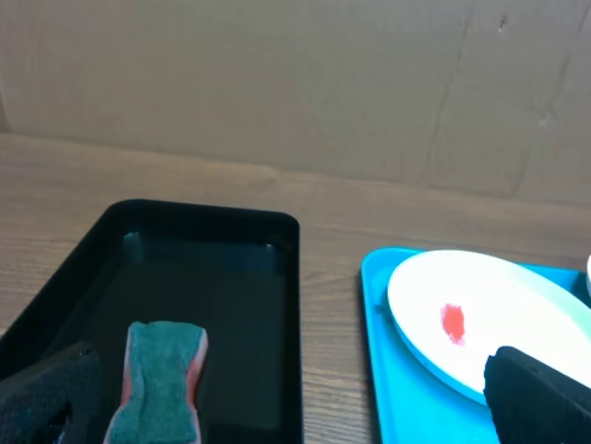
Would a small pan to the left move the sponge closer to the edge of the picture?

no

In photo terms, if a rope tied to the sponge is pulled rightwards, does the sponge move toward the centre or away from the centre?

toward the centre

